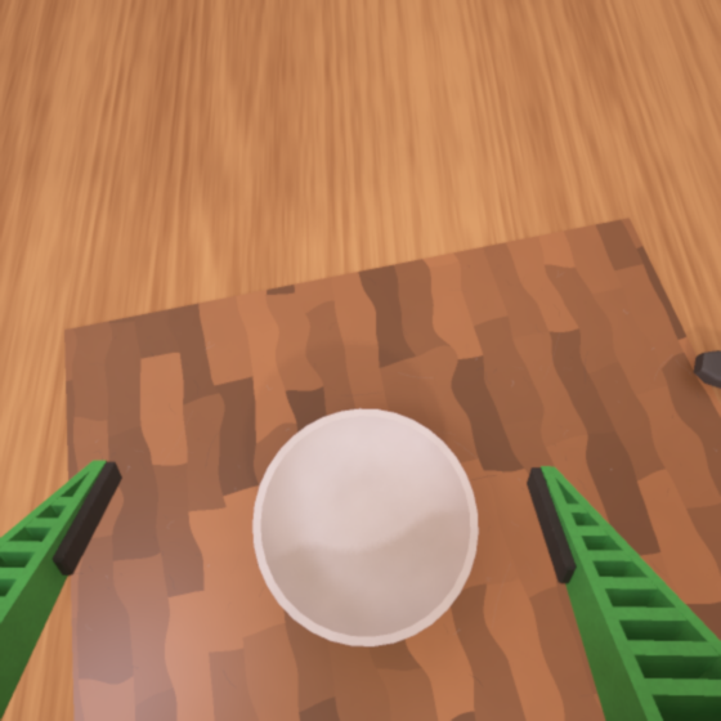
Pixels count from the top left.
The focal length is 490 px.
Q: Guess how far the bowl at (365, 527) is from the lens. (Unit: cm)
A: around 20.9cm
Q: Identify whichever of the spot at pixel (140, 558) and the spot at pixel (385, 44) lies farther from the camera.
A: the spot at pixel (385, 44)
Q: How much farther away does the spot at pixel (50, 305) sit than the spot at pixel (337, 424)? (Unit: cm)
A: around 4.2cm
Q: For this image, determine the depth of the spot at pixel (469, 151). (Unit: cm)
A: around 28.3cm
